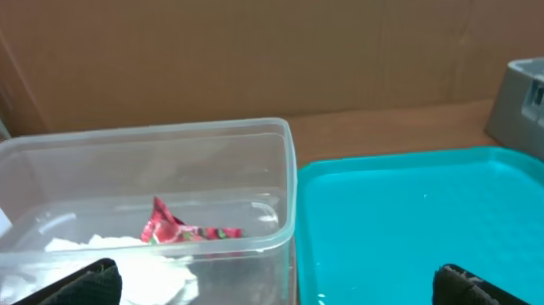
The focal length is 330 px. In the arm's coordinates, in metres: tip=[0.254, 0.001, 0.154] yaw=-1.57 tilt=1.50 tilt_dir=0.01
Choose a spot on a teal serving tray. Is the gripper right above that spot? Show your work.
Teal serving tray: pixel (439, 230)
Spot straight below the gripper: below the image
Offset right in the image ~ 0.150 m
Offset up in the image ~ 0.185 m
Image right, in the arm's axes = (cos(yaw), sin(yaw)) = (cos(-1.57), sin(-1.57)) = (0.001, -1.000)
Image up, in the arm's axes = (-sin(yaw), cos(yaw)) = (1.000, 0.001)
Move = offset right * image right + offset up * image up = 0.150 * (0.001, -1.000) + 0.185 * (1.000, 0.001) = (0.185, -0.150) m
Goal = tip + move = (0.254, 0.001) + (0.185, -0.150) = (0.439, -0.149) m
Length of the move = sqrt(0.185**2 + (-0.150)**2) = 0.238 m
Lined up (within 0.02 m)? 0.238 >= 0.02, so no
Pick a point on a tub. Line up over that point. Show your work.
Tub: pixel (257, 160)
Spot straight below the gripper: below the image
Offset right in the image ~ -0.034 m
Offset up in the image ~ 0.256 m
Image right, in the arm's axes = (cos(yaw), sin(yaw)) = (cos(-1.57), sin(-1.57)) = (0.001, -1.000)
Image up, in the arm's axes = (-sin(yaw), cos(yaw)) = (1.000, 0.001)
Move = offset right * image right + offset up * image up = -0.034 * (0.001, -1.000) + 0.256 * (1.000, 0.001) = (0.256, 0.034) m
Goal = tip + move = (0.254, 0.001) + (0.256, 0.034) = (0.510, 0.035) m
Length of the move = sqrt(0.256**2 + 0.034**2) = 0.258 m
Lined up to begin with (within 0.02 m)? 0.258 >= 0.02, so no
